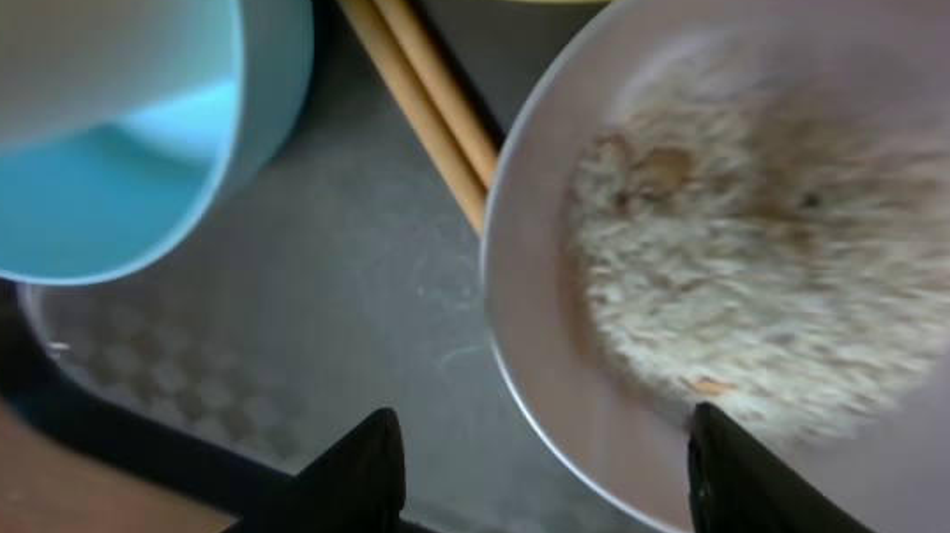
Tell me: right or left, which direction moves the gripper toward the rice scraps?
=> right
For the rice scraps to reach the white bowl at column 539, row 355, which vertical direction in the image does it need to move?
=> down
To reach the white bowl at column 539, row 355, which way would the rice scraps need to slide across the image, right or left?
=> left
